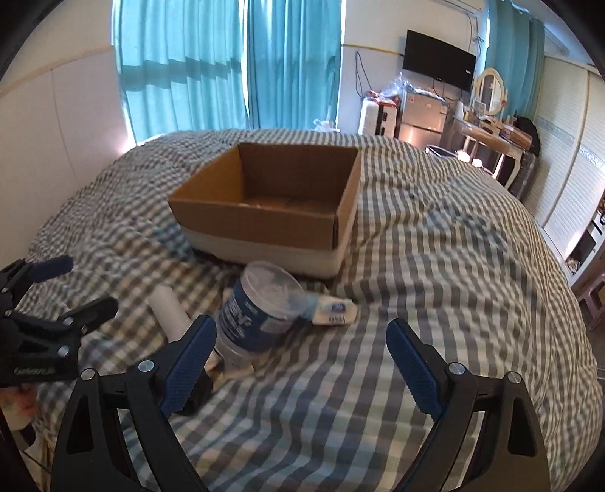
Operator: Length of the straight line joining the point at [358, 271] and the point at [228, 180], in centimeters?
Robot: 26.5
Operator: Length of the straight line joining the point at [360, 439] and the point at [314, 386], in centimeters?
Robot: 5.4
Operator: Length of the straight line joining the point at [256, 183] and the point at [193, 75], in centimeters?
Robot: 139.6
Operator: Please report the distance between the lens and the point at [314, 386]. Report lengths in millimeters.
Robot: 145
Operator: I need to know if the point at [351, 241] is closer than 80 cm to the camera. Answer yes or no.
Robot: yes
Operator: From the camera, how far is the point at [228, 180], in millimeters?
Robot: 379
